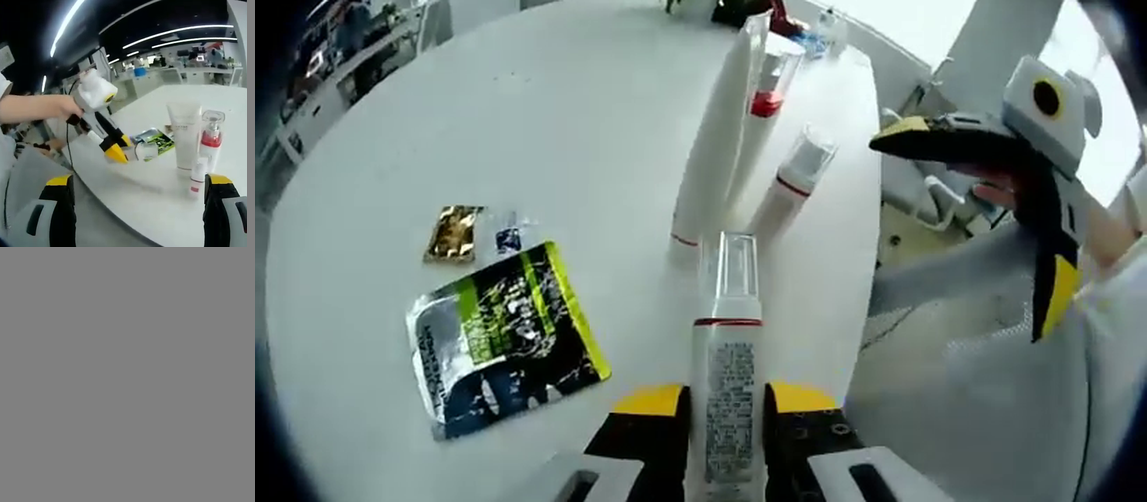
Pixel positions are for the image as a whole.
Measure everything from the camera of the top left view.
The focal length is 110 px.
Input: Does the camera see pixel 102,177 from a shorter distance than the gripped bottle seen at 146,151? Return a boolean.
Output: False
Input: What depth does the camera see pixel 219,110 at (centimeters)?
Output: Around 41.5cm
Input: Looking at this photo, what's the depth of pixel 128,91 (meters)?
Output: Around 3.564m
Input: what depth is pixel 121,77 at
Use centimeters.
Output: Around 350.7cm
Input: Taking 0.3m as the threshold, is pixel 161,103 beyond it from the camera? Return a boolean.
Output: True
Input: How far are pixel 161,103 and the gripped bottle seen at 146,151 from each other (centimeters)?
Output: Around 55.6cm
